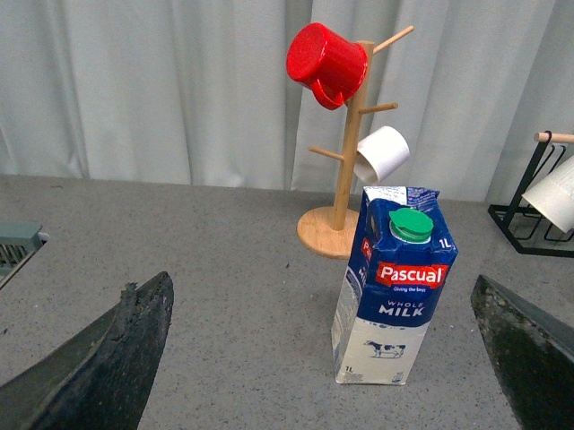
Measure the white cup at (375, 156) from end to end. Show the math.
Physical size ≈ 8.5 cm
Endpoints: (356, 174), (400, 135)
Apparent size = sqrt((400 - 356)^2 + (174 - 135)^2) = 59 px
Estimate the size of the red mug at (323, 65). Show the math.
Physical size ≈ 9.3 cm
Endpoints: (289, 48), (359, 84)
Apparent size = sqrt((359 - 289)^2 + (84 - 48)^2) = 79 px
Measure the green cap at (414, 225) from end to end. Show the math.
Physical size ≈ 3.3 cm
Endpoints: (390, 225), (432, 225)
Apparent size = 432 - 390 = 42 px
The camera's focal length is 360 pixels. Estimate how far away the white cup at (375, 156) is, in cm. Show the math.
Depth = focal length * physical size / apparent size = 360 * 8.5 / 59 = 51.9 cm
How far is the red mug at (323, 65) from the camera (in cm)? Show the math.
Depth = focal length * physical size / apparent size = 360 * 9.3 / 79 = 42.4 cm
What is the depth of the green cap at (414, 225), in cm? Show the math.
Depth = focal length * physical size / apparent size = 360 * 3.3 / 42 = 28.3 cm
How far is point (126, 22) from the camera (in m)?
0.56
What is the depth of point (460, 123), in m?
0.63
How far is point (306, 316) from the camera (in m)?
0.45
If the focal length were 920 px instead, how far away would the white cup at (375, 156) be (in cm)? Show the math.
Depth = focal length * physical size / apparent size = 920 * 8.5 / 59 = 132.5 cm
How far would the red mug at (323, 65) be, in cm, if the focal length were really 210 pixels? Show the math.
Depth = focal length * physical size / apparent size = 210 * 9.3 / 79 = 24.7 cm
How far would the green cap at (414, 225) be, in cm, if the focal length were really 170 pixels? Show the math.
Depth = focal length * physical size / apparent size = 170 * 3.3 / 42 = 13.4 cm
